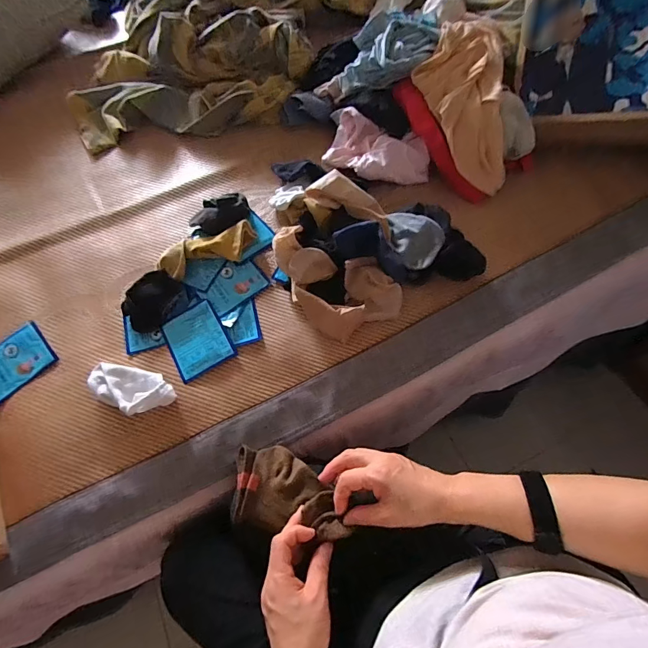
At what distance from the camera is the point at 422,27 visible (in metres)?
0.629

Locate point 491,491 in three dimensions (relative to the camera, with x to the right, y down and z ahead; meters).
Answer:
(0.166, 0.166, 0.382)

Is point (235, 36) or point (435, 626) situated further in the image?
point (235, 36)

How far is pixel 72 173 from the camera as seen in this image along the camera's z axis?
29.20 inches

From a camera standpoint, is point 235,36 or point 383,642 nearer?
point 383,642

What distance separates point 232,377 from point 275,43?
64.5cm

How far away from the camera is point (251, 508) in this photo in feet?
1.523

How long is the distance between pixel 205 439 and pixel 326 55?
2.360 ft

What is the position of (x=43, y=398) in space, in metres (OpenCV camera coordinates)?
(-0.406, 0.107, 0.562)

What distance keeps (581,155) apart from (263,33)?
620 mm

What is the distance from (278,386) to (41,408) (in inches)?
13.52

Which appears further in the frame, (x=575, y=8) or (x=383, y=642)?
(x=575, y=8)

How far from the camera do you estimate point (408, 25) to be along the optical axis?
2.077 feet

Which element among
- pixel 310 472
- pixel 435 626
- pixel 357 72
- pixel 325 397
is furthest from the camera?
pixel 357 72

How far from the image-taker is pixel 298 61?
76.2cm

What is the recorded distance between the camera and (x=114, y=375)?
550 mm

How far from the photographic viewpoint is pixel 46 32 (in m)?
0.877

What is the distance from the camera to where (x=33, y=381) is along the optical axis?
57.1 cm

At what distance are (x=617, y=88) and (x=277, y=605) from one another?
0.946 metres

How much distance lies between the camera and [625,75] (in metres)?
0.686

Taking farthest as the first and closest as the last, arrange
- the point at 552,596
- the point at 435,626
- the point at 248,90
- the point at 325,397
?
the point at 248,90 → the point at 325,397 → the point at 435,626 → the point at 552,596

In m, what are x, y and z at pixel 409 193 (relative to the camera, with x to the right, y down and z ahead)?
(0.152, -0.232, 0.689)

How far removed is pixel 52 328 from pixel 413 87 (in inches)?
27.22
